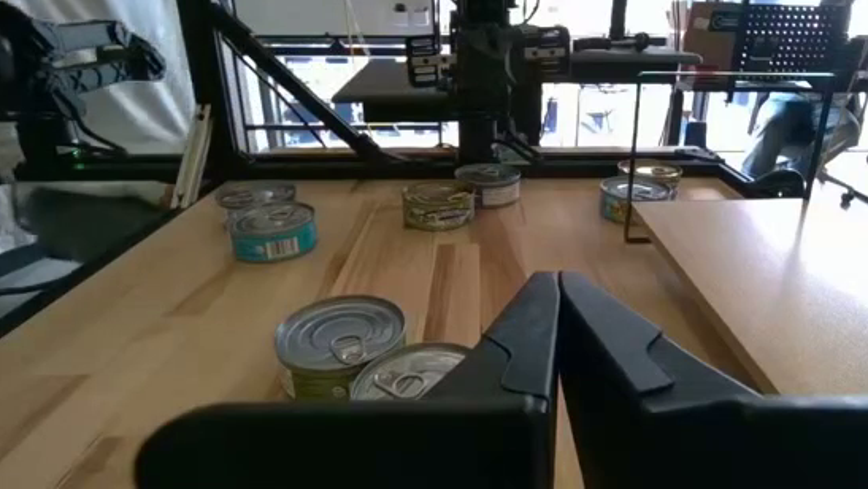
Is the green-labelled tuna tin at pixel (346, 329) leftwards compared to the claw? Write 1 for yes and 0 for no.
Answer:
1
What up/down adjustment of the end effector, in its own frame, centers it on the green-labelled tuna tin at pixel (346, 329)? Reply in plain English.
Answer:
In the wrist view, the vertical jog that puts the tool tip in line with the green-labelled tuna tin at pixel (346, 329) is 149 mm down.
Estimate the distance between the camera and the green-labelled tuna tin at pixel (346, 329). Reply in plain English.
Answer:
The z-distance from the camera to the green-labelled tuna tin at pixel (346, 329) is 353 mm.
